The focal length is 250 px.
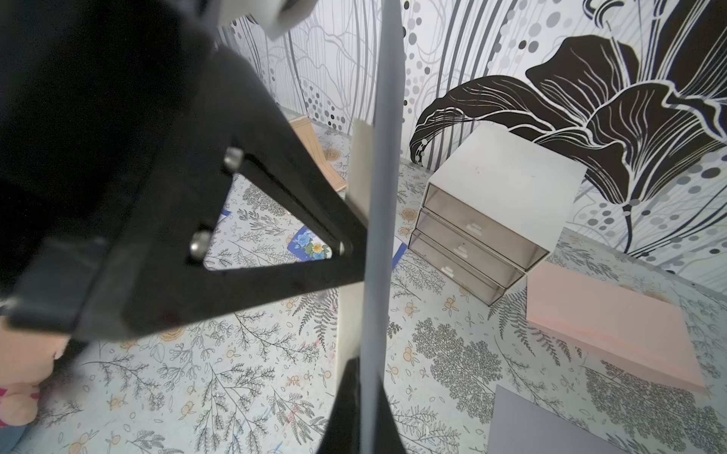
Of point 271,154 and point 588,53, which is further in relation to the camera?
point 588,53

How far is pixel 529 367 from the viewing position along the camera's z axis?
1.116 feet

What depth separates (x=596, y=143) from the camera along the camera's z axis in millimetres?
387

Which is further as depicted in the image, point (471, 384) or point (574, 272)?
point (574, 272)

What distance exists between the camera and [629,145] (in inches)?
14.51

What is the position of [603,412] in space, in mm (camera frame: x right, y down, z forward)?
(301, 214, 314)

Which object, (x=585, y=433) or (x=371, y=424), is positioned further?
(x=585, y=433)

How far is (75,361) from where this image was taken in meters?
0.34

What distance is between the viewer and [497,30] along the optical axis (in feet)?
1.20

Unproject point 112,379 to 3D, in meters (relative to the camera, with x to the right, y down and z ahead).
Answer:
(-0.318, 0.183, 0.326)

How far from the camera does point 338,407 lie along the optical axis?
0.07 meters

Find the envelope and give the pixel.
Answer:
(383, 197)

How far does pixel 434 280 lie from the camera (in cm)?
40.7

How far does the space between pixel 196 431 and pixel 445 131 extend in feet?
1.89

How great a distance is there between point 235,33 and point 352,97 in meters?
0.34

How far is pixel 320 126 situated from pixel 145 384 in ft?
1.79

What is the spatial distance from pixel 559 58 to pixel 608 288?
33.3cm

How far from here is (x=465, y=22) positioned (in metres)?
0.38
